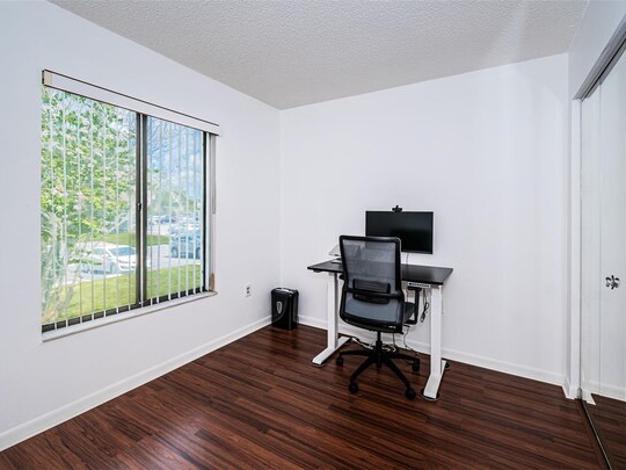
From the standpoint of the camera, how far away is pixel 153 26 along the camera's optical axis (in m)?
2.24

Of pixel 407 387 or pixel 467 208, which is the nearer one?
pixel 407 387

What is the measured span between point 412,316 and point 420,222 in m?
0.88

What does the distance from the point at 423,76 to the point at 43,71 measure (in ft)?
9.46

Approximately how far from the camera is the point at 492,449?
5.72 ft

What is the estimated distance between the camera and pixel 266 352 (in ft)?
10.1

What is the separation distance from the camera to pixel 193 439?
1.93 m

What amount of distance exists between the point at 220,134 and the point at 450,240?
2503 millimetres

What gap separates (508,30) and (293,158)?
8.05 feet

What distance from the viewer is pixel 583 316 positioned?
2.08 metres

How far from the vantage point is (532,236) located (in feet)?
8.16

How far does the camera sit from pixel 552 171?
2397 mm

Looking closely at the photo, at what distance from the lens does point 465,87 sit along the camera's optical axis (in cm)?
274

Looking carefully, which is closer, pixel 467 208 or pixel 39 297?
pixel 39 297

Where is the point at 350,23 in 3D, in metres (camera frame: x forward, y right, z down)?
(2.11, 0.27, -1.47)

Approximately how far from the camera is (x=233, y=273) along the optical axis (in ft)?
11.1

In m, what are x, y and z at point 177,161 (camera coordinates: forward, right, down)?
(2.88, -1.22, -0.67)

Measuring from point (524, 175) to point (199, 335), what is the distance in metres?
3.31

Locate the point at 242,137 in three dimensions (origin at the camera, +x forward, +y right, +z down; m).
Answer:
(3.43, -0.76, -1.08)

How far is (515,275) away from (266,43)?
111 inches

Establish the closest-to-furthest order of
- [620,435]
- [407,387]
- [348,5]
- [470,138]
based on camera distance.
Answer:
[620,435]
[348,5]
[407,387]
[470,138]

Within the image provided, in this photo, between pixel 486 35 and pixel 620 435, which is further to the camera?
pixel 486 35

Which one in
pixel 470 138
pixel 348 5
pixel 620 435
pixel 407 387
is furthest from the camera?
pixel 470 138
